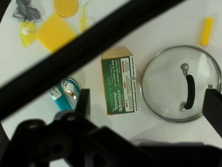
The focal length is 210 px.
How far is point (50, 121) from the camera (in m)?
0.469
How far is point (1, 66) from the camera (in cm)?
44.1
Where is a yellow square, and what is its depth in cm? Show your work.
Position in the image: (56, 32)
Edge pixels: (42, 44), (66, 23)
Size in the image = sqrt((66 - 42)^2 + (44 - 23)^2) = 32 px
Real size ≈ 6.4 cm
Distance from the camera = focal length * real size / size in the image = 210 * 6.4 / 32 = 42.0 cm
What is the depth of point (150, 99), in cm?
45.3
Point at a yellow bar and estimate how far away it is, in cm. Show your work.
Position in the image: (207, 30)
Edge pixels: (203, 46), (209, 17)
Size in the image = sqrt((209 - 203)^2 + (46 - 17)^2) = 30 px
Real size ≈ 5.5 cm
Distance from the camera = focal length * real size / size in the image = 210 * 5.5 / 30 = 38.5 cm
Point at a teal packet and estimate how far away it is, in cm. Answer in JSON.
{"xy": [62, 102], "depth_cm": 42.9}
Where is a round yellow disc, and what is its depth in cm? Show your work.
Position in the image: (66, 3)
Edge pixels: (54, 8), (77, 0)
Size in the image = sqrt((77 - 54)^2 + (8 - 0)^2) = 24 px
Real size ≈ 4.8 cm
Distance from the camera = focal length * real size / size in the image = 210 * 4.8 / 24 = 42.0 cm
